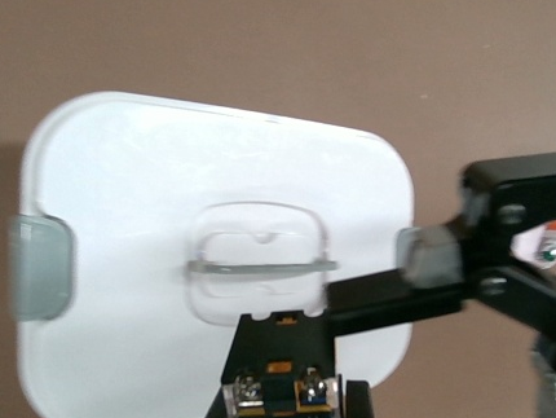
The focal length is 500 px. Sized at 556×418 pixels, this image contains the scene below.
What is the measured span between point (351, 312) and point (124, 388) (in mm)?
255

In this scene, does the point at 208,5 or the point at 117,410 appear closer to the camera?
the point at 117,410

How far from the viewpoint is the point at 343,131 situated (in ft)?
1.447

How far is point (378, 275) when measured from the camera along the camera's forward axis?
0.520 feet

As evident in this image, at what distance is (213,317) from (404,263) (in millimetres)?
249

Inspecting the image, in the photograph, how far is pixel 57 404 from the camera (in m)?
0.326

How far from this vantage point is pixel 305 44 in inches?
23.84

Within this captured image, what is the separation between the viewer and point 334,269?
42.8 centimetres

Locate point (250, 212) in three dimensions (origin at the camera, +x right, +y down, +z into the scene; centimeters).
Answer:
(-2.1, 0.3, 39.3)

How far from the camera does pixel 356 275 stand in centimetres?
44.4

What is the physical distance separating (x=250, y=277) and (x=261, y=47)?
300mm

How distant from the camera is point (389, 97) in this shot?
0.666 meters

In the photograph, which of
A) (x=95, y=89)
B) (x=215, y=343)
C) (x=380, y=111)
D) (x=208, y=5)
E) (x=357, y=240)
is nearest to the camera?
(x=215, y=343)

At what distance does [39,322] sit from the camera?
1.058 ft

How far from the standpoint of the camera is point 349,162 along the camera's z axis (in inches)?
17.41

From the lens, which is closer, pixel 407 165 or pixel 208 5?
pixel 208 5

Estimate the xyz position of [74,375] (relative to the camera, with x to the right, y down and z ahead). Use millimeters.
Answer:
(-131, 108, 331)

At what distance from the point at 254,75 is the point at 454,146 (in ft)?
1.075

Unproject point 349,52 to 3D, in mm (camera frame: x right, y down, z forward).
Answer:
(91, -197, 636)

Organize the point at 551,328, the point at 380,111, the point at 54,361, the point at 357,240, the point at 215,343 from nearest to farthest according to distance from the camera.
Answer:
1. the point at 551,328
2. the point at 54,361
3. the point at 215,343
4. the point at 357,240
5. the point at 380,111

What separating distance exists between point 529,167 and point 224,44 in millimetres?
470

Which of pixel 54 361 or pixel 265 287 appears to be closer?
pixel 54 361
